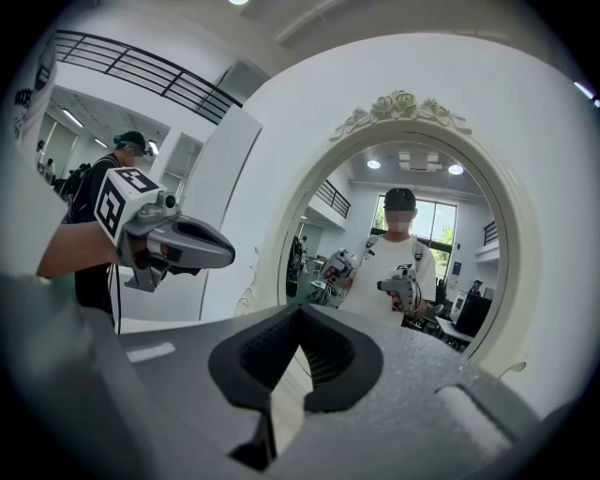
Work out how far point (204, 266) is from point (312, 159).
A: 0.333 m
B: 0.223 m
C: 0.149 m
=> A
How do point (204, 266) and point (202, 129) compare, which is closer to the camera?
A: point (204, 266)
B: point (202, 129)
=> A
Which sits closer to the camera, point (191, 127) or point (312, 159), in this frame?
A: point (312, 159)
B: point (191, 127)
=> A
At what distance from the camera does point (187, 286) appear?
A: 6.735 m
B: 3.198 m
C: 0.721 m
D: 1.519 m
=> C
